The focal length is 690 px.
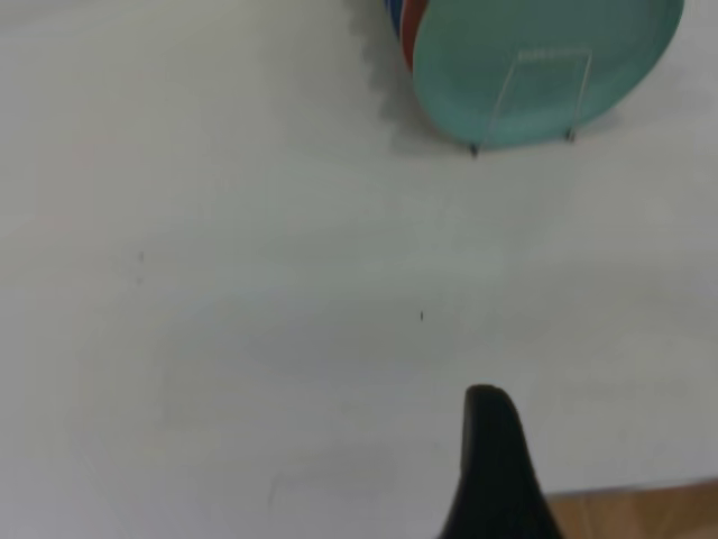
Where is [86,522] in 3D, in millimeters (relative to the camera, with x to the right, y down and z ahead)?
(-174, 152, 431)

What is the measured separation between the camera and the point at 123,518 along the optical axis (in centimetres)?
43.2

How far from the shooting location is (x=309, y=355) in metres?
0.484

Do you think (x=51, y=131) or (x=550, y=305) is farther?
(x=51, y=131)

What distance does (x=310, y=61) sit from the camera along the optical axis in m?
0.623

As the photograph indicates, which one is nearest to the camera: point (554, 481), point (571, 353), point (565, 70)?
point (554, 481)

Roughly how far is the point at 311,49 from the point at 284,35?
0.102ft

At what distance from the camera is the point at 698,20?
0.653 meters

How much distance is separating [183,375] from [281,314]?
7.9 cm

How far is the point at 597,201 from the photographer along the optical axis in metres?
0.550

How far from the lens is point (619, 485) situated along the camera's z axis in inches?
17.43

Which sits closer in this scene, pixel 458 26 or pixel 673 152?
pixel 458 26

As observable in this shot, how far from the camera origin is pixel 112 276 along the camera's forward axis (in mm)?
515

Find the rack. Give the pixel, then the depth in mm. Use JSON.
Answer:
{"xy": [513, 74], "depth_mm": 546}

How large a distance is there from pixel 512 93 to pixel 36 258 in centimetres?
39.1

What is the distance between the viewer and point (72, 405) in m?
0.467

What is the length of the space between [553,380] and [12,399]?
36.8 centimetres

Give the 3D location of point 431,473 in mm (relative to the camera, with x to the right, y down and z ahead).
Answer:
(42, 127, 445)

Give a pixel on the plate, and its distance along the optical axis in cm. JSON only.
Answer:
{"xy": [539, 55], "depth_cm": 53.9}
